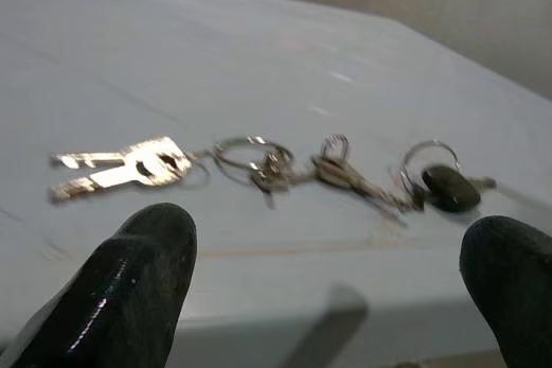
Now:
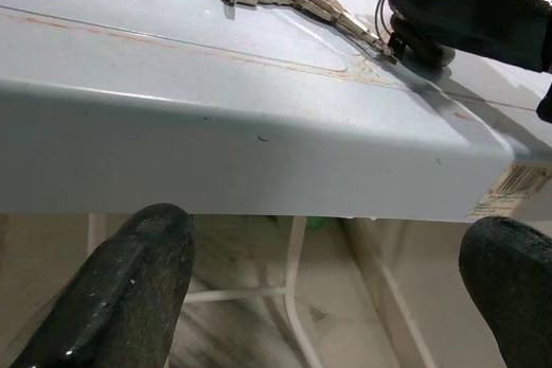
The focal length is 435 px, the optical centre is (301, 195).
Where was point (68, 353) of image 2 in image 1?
on the gripper
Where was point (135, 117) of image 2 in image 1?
[221, 330]
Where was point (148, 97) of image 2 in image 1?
[230, 313]
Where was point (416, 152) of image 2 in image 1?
[437, 309]
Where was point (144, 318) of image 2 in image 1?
on the gripper
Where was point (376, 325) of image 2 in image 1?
out of view
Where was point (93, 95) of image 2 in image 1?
[192, 321]
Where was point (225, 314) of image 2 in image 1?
out of view
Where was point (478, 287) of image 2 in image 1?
on the gripper
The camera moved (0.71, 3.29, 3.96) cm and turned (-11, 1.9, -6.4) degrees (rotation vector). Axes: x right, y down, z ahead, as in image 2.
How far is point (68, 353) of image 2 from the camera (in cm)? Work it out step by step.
In image 1: it moves with the camera, so can't triangulate
Estimated depth ≈ 5.5 cm
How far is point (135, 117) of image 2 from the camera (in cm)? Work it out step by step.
In image 1: (221, 330)
Lens distortion: small
Corrected for the turn = (221, 330) rotated by (11, -1.9, 6.4) degrees = (200, 233)
Disparity in y = 233 - 117 = 116 px
Pixels from centre = 233 - 195 = 38 px
Depth = (focal length * move down - pixels from centre * move ahead) / disparity = (435 * 3.29 - 38 * 3.96) / 116 = (1431.15 - 150.48) / 116 = 1280.67 / 116 = 11.0 cm
